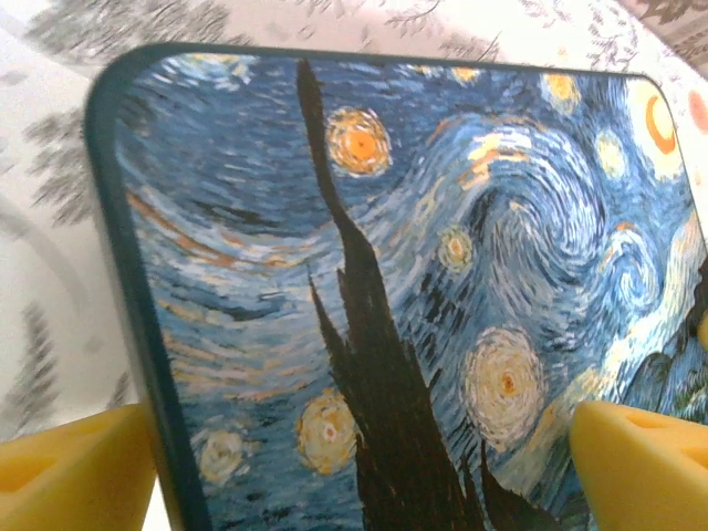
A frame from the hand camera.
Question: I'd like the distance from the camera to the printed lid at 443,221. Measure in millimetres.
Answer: Around 84 mm.

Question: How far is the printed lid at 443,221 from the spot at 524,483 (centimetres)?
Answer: Around 5.6 cm.

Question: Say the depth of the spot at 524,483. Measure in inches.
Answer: Around 3.5 in.

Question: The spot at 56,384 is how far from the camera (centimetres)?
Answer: Around 10.7 cm.

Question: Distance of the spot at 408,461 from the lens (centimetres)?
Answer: Around 7.5 cm.

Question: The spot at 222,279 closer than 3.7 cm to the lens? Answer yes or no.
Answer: No.

